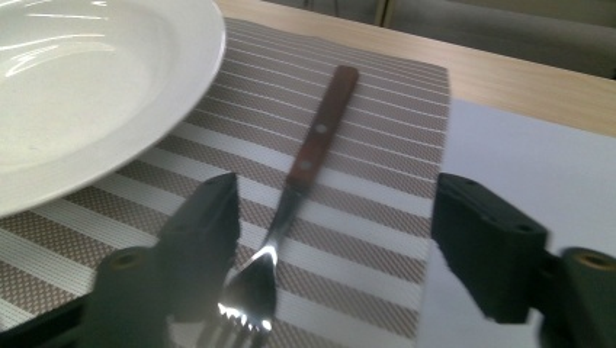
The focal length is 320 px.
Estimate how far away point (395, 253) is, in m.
0.139
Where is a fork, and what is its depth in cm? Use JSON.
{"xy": [240, 328], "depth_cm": 12.0}
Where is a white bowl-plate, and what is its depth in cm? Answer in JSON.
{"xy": [109, 61], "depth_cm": 20.0}
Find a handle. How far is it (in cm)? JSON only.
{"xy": [313, 150], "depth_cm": 16.8}
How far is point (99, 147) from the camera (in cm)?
13.5
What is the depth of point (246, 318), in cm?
12.2
